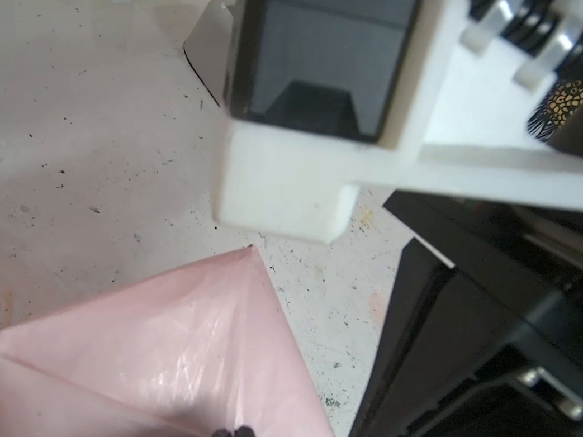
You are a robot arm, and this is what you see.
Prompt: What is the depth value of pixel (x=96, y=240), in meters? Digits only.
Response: 0.220

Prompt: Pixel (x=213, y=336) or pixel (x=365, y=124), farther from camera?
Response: pixel (x=213, y=336)

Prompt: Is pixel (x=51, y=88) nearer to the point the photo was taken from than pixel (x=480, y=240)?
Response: nope

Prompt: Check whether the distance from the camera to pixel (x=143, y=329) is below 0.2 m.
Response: yep

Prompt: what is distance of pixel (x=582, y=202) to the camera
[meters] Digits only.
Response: 0.079

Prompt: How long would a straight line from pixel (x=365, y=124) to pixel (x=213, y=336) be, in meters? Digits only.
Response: 0.064

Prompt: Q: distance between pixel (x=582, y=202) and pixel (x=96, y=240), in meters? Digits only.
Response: 0.225

